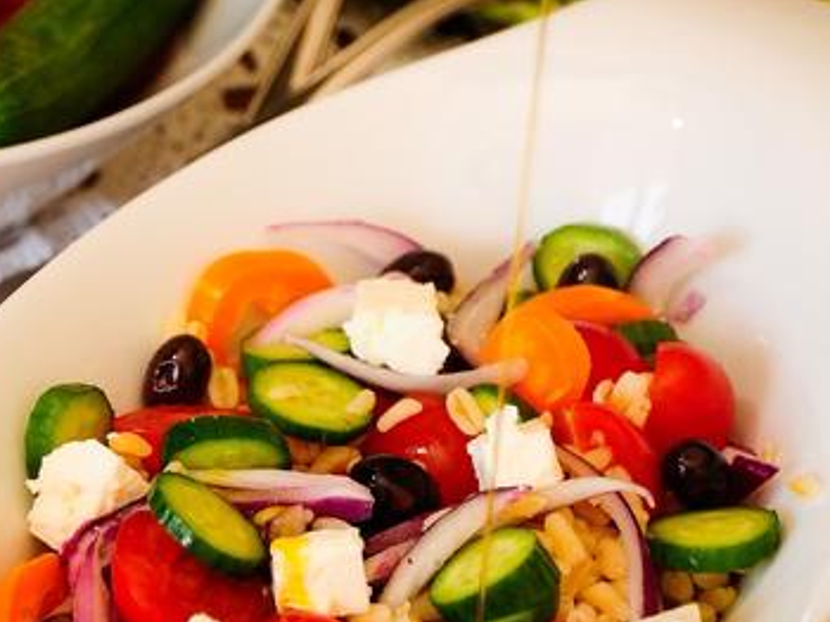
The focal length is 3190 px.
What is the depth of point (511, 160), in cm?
76.6
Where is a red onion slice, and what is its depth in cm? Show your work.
Location: (413, 381)
Opposite edges: (290, 340), (520, 378)
Apparent span = √((520 - 290)² + (378 - 340)²) = 233 px
Real span ≈ 5.2 cm
Depth = focal length · real span / apparent span = 3190 · 5.2 / 233 = 71.2 cm
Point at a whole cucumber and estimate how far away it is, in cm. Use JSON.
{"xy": [81, 29], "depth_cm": 82.1}
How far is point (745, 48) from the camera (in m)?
0.757
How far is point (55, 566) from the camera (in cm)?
67.0
